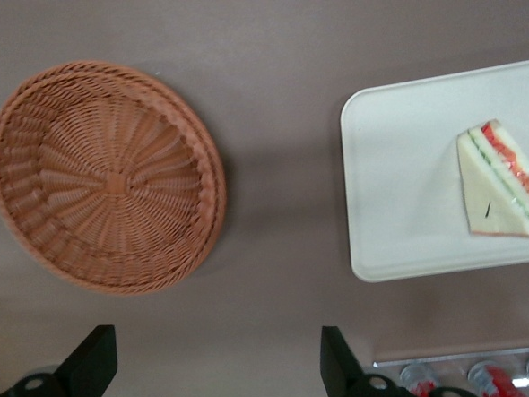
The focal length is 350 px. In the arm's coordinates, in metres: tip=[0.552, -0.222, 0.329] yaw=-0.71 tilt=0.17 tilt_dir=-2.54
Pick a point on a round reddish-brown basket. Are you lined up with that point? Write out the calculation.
Round reddish-brown basket: pixel (108, 178)
Going straight down, the gripper lands at: (246, 181)
Gap right in the picture ~ -0.184 m
Gap up in the picture ~ 0.007 m
Picture right, in the arm's axes = (cos(yaw), sin(yaw)) = (cos(-0.71), sin(-0.71)) = (0.758, -0.652)
Picture up, in the arm's axes = (-sin(yaw), cos(yaw)) = (0.652, 0.758)
Move = gap right * picture right + gap up * picture up = -0.184 * (0.758, -0.652) + 0.007 * (0.652, 0.758) = (-0.135, 0.125) m
Target = tip + move = (0.552, -0.222) + (-0.135, 0.125) = (0.417, -0.097) m
Length of the move = sqrt((-0.135)**2 + 0.125**2) = 0.184 m
Lined up (within 0.02 m)? 0.184 >= 0.02, so no
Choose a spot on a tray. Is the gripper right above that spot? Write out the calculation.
Tray: pixel (409, 232)
Going straight down, the gripper lands at: (246, 181)
Gap right in the picture ~ 0.227 m
Gap up in the picture ~ -0.074 m
Picture right, in the arm's axes = (cos(yaw), sin(yaw)) = (cos(-0.71), sin(-0.71)) = (0.758, -0.652)
Picture up, in the arm's axes = (-sin(yaw), cos(yaw)) = (0.652, 0.758)
Move = gap right * picture right + gap up * picture up = 0.227 * (0.758, -0.652) + (-0.074) * (0.652, 0.758) = (0.124, -0.204) m
Target = tip + move = (0.552, -0.222) + (0.124, -0.204) = (0.676, -0.426) m
Length of the move = sqrt(0.124**2 + (-0.204)**2) = 0.239 m
Lined up (within 0.02 m)? 0.239 >= 0.02, so no
